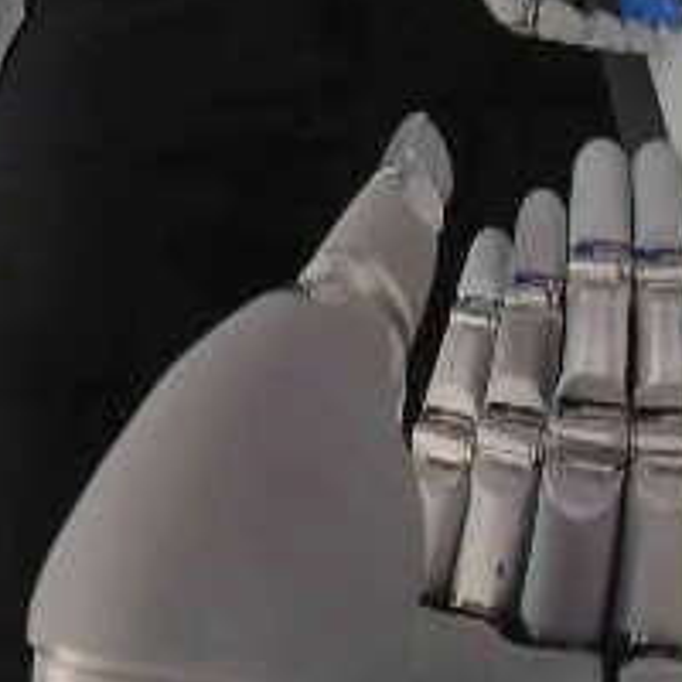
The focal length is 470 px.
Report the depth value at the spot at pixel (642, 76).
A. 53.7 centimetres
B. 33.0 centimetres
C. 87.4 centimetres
B.

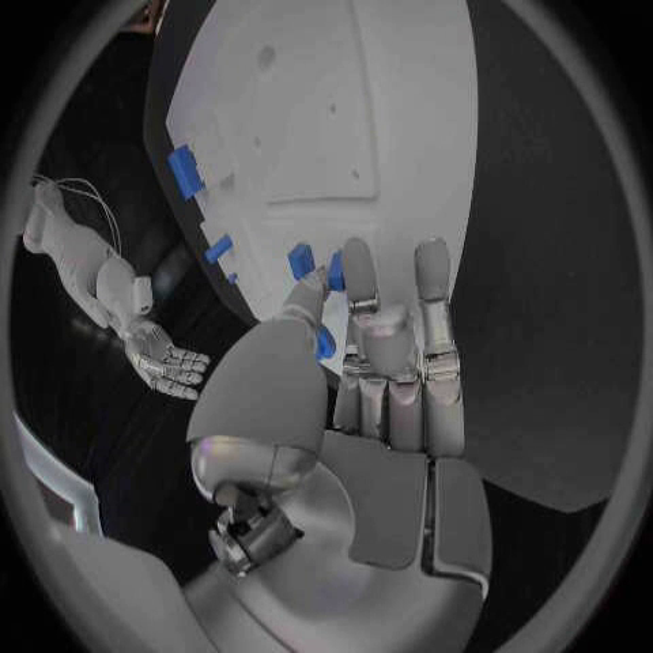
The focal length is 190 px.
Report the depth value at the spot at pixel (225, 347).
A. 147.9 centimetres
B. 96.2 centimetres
B.

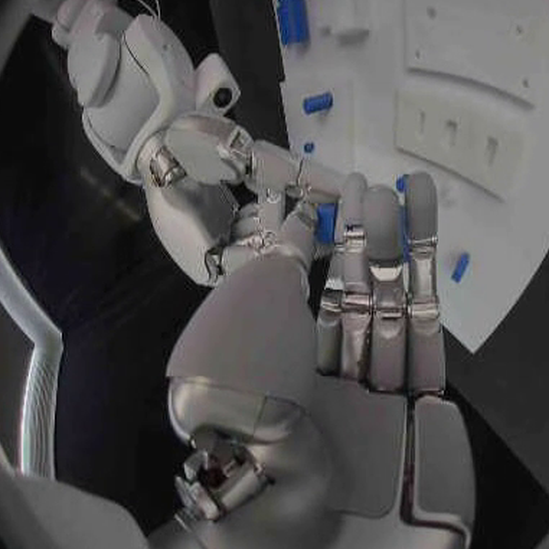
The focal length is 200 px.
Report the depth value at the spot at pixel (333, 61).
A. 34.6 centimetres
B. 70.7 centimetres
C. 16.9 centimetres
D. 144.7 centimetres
C.

